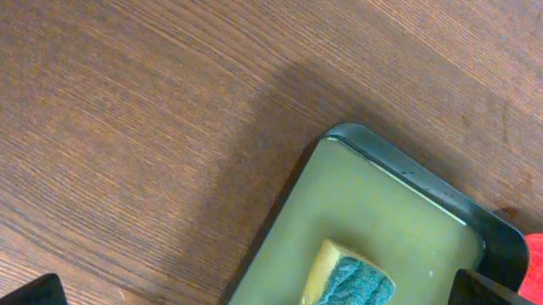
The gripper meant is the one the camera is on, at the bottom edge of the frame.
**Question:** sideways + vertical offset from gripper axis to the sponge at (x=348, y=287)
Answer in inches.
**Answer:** right: 2.4 inches; down: 5.0 inches

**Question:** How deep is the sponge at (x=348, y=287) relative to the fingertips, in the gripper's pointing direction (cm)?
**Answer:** 13.0 centimetres

